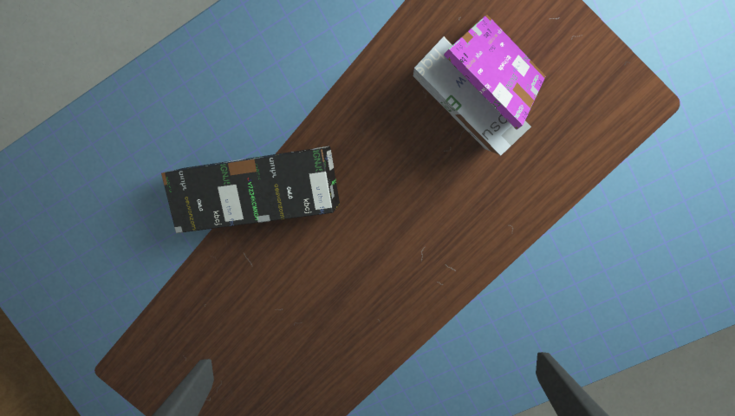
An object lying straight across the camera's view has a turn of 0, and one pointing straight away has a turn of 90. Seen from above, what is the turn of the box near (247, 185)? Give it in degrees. 9°
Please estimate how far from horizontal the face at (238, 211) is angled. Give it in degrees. 0°
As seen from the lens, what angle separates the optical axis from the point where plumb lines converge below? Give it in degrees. 13°
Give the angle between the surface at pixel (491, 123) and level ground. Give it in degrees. 0°
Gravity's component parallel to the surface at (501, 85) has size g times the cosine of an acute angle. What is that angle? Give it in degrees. 33°
